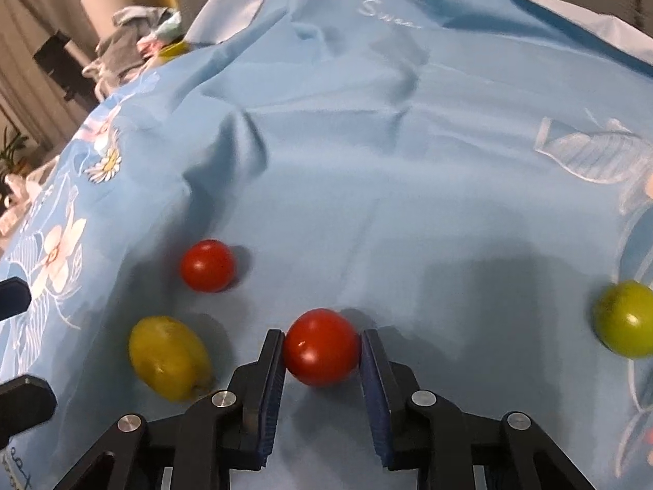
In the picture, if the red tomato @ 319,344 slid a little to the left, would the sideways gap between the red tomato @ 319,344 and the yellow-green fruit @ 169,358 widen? no
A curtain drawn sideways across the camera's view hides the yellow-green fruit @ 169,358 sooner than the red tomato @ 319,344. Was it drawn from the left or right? left
